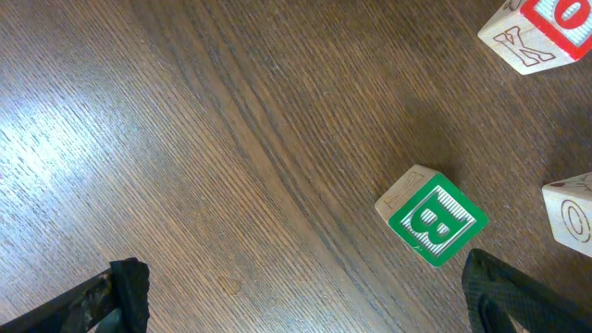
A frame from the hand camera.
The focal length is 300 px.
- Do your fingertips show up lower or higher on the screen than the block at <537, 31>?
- lower
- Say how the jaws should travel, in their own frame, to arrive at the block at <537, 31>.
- 118 millimeters right, then 68 millimeters up, then 89 millimeters forward
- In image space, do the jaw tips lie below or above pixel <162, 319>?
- above
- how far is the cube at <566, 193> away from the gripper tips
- 172 millimeters
